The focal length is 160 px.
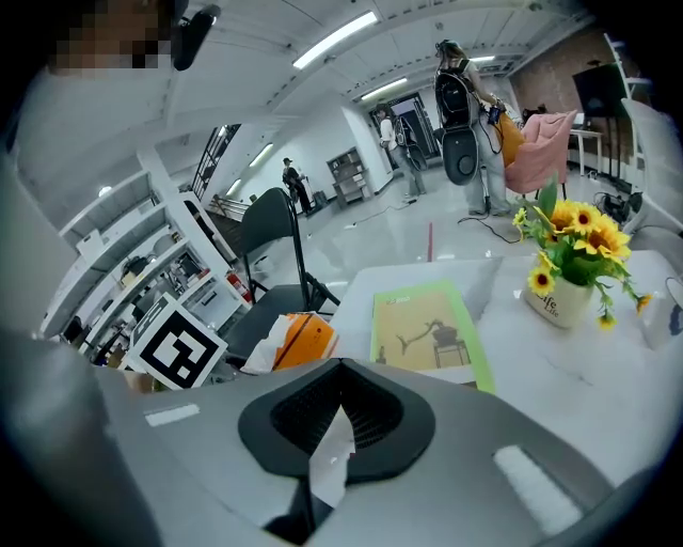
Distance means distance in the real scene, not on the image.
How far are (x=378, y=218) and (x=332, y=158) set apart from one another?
2.663 meters

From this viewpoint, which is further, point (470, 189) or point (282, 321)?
point (470, 189)

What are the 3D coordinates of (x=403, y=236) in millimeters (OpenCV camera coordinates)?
(606, -406, 1495)

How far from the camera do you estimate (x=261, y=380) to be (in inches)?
2.68

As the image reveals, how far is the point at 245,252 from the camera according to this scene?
0.708 meters

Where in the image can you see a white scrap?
(330, 460)

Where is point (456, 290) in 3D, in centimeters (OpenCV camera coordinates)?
(20.4, 2.1, 25.3)

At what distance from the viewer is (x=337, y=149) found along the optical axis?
3.360 meters

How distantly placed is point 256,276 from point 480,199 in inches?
116.55

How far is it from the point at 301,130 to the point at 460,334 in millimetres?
5185

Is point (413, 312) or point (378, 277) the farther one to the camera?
point (378, 277)

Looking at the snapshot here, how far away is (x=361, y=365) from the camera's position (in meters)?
0.094

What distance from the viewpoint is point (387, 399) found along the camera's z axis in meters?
0.062

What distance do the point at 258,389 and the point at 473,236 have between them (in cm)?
147.5

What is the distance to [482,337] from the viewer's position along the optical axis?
0.197 metres

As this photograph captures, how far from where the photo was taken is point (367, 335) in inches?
11.99

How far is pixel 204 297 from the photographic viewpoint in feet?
4.092

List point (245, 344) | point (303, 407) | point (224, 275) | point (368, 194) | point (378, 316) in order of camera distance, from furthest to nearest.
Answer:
point (368, 194)
point (224, 275)
point (245, 344)
point (378, 316)
point (303, 407)
